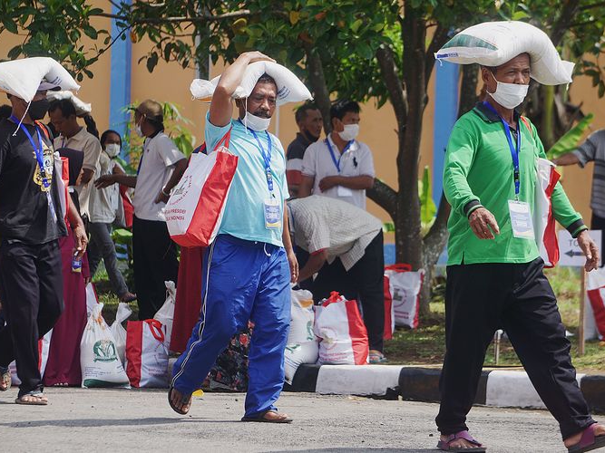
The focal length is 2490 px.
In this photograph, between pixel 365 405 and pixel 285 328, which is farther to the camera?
pixel 365 405

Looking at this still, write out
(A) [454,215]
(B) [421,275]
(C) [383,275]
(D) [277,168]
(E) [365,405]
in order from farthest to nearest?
(B) [421,275] > (C) [383,275] > (E) [365,405] > (D) [277,168] > (A) [454,215]

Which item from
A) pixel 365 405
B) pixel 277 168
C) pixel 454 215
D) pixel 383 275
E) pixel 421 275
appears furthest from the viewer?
pixel 421 275

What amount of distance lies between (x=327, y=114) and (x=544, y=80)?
38.7 feet

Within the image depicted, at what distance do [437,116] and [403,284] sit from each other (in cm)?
987

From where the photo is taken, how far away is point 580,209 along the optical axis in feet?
109

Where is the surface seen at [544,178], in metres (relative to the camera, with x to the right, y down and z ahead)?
(1.08, -0.21, 11.16)

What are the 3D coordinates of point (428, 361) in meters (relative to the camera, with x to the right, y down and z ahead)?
(0.95, 1.02, 18.74)

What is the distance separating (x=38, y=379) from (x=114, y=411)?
2.22 feet

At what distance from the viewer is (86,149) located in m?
20.5

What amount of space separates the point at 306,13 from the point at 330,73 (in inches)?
323

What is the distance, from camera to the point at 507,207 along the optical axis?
10.8 m

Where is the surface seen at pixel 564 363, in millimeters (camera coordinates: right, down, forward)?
(1114, 584, 10595)

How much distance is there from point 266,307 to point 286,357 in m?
4.68

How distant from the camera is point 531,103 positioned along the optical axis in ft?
104

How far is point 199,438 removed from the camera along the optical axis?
37.5ft

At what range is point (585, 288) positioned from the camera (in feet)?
60.1

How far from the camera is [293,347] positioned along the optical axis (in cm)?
1744

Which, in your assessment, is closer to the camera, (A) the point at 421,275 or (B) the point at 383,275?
(B) the point at 383,275

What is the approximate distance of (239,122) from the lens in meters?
12.8

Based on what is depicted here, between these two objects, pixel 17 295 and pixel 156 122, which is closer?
pixel 17 295

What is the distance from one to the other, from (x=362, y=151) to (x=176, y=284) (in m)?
1.99

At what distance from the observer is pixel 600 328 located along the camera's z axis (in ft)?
66.9
